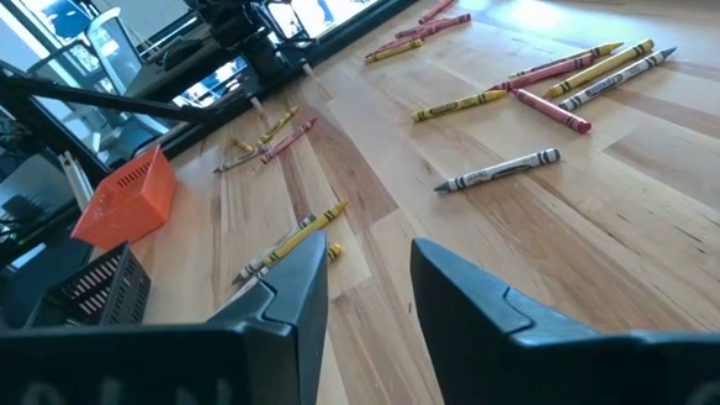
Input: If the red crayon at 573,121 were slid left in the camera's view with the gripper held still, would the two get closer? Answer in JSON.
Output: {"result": "yes"}
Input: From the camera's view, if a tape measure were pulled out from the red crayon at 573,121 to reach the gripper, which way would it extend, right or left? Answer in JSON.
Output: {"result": "left"}
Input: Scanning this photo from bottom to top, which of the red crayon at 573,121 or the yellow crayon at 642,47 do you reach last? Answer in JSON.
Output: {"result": "the yellow crayon"}
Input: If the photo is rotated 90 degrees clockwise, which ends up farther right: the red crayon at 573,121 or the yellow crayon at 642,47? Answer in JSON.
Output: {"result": "the yellow crayon"}
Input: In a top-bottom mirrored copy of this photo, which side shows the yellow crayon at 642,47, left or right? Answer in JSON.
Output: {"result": "right"}
